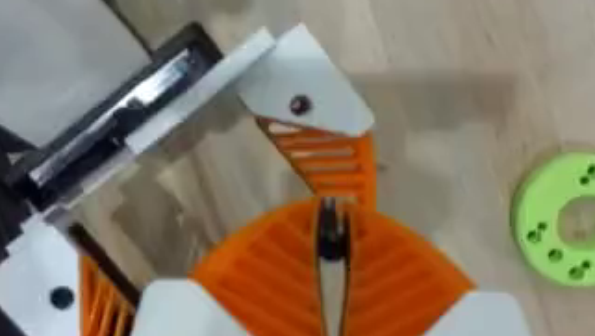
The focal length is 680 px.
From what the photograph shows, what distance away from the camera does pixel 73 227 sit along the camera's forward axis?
30.0 cm

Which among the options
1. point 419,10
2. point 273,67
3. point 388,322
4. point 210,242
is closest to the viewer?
point 388,322

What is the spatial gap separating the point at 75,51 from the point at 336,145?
0.116 meters

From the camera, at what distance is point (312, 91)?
0.284 m

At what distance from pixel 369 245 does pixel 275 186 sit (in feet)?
0.975

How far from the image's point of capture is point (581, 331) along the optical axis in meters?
0.480

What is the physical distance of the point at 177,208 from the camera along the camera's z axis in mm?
475

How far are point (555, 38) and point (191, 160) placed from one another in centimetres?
25.6

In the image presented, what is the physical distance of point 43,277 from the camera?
0.286 m

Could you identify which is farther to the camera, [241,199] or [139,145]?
[241,199]

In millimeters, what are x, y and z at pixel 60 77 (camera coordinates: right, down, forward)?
(-82, -31, 236)

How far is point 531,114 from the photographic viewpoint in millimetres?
453

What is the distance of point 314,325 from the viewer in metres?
0.154

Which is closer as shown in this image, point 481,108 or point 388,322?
point 388,322

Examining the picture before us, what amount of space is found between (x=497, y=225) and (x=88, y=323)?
0.289m

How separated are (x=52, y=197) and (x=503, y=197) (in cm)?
30.4

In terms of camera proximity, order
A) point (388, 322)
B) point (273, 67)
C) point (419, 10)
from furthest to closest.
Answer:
point (419, 10) > point (273, 67) > point (388, 322)

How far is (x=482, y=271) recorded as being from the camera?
47.5cm

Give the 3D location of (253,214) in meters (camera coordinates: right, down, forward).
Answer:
(-0.031, 0.032, 0.474)

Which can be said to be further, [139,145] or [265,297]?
[139,145]

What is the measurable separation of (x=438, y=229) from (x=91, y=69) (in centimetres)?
29.4

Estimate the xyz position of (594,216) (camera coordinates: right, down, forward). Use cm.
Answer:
(20.4, 3.3, 46.2)

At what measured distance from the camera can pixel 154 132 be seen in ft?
0.871
